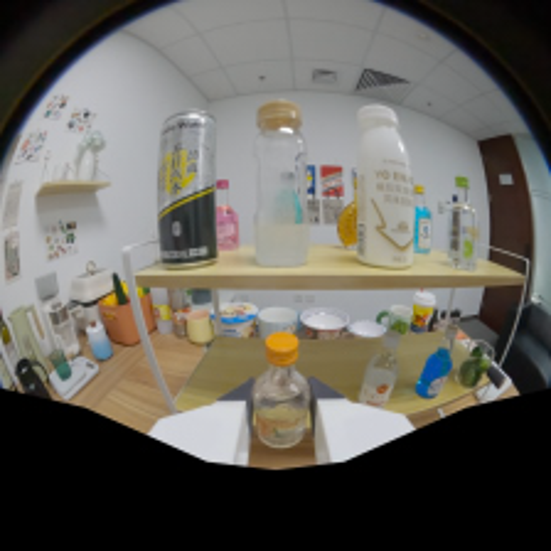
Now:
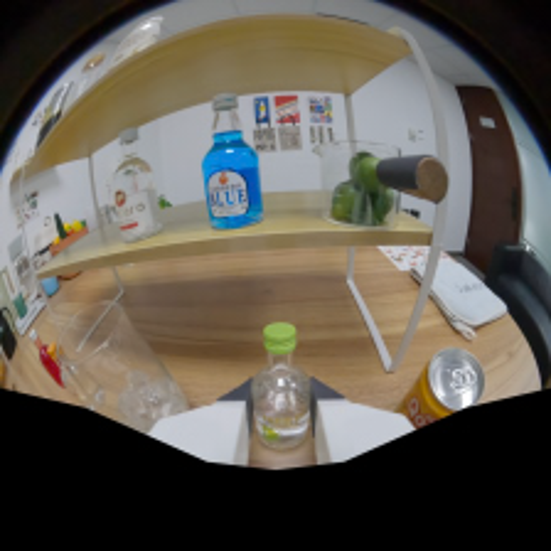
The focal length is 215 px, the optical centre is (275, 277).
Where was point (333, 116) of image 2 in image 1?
hidden
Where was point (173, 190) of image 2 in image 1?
hidden
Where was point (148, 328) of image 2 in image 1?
hidden
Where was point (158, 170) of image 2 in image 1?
hidden
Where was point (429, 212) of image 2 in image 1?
hidden
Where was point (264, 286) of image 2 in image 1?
hidden
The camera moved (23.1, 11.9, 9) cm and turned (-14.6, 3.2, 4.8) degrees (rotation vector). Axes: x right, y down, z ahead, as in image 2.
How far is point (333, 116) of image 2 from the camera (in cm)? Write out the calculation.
Same point in image 1: hidden, so can't triangulate
Depth ≈ 145.5 cm
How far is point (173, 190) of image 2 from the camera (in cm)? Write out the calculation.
Same point in image 1: hidden, so can't triangulate
Depth ≈ 180.5 cm
